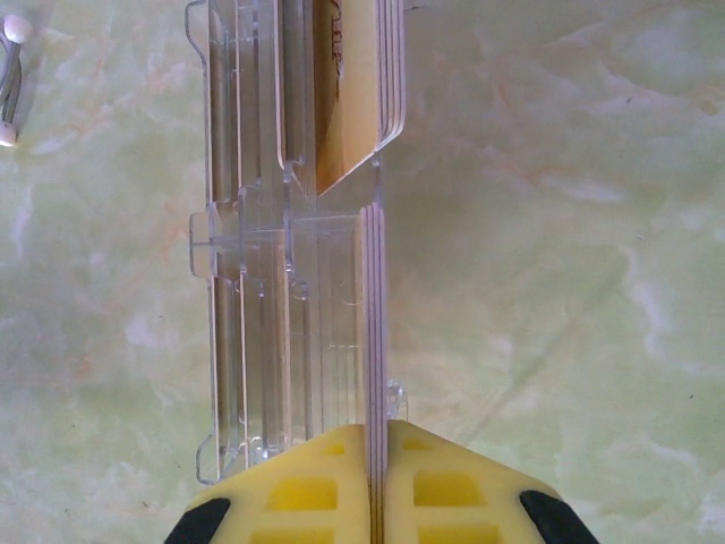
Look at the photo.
From this vantage point, how far off is pixel column 370, row 91?
=> Roughly 7.8 cm.
Give me the depth of pixel column 671, row 261.
=> Roughly 16.3 cm.
Could you estimate how far pixel column 504, row 230 is from the camera?
=> Roughly 17.8 cm.
need distance pixel column 370, row 91 to pixel column 440, row 382
=> Roughly 13.7 cm.
